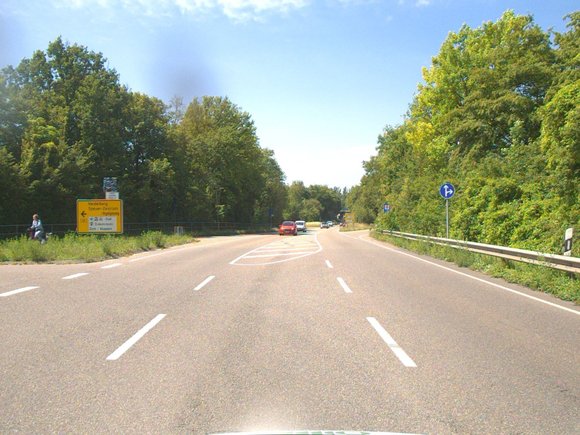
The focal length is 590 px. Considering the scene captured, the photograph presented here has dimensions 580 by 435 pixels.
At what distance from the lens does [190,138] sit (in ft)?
212

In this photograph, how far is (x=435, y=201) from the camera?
31327mm

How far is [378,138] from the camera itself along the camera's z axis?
206 feet

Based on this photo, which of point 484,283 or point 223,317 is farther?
point 484,283

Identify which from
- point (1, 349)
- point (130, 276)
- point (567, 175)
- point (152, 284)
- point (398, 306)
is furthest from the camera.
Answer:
point (567, 175)

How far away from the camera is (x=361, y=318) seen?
8.73m

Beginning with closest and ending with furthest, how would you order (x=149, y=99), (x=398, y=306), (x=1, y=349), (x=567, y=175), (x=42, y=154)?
(x=1, y=349), (x=398, y=306), (x=567, y=175), (x=42, y=154), (x=149, y=99)

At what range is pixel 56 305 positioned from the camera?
9721 mm

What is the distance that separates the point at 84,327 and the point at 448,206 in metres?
22.2

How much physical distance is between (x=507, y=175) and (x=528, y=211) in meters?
4.76

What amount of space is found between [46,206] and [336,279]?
106 feet

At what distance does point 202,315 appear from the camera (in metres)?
8.87

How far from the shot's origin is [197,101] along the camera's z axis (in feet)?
232

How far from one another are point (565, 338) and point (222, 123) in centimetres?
6420

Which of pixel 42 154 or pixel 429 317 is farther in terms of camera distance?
pixel 42 154

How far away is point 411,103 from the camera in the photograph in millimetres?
44148

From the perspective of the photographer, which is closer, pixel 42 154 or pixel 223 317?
pixel 223 317

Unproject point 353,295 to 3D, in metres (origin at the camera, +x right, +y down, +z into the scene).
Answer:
(1.25, 1.45, 11.50)

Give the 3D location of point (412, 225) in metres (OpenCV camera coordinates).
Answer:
(7.69, 0.47, 36.78)

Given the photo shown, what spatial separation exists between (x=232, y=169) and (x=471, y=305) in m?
61.4

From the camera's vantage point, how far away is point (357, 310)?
956 centimetres

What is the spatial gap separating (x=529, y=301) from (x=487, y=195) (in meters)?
14.0

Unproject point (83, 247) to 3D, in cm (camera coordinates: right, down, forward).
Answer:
(-806, 113, 2292)
